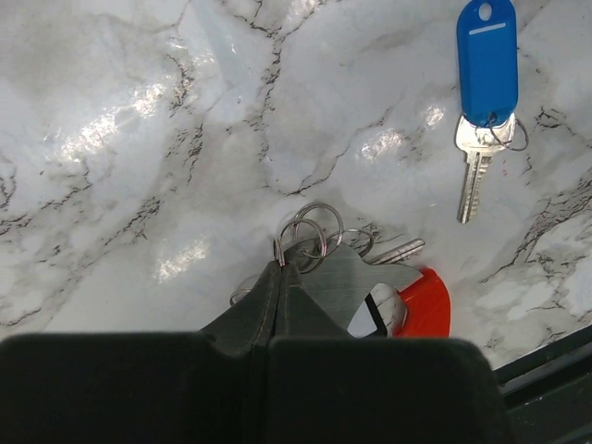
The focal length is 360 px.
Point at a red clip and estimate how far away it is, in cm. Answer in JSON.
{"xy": [427, 301], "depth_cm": 17.4}
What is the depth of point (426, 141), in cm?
15.2
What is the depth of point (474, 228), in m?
0.17
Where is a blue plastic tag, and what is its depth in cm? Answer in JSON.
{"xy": [486, 55], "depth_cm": 13.8}
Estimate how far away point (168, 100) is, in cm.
13.6
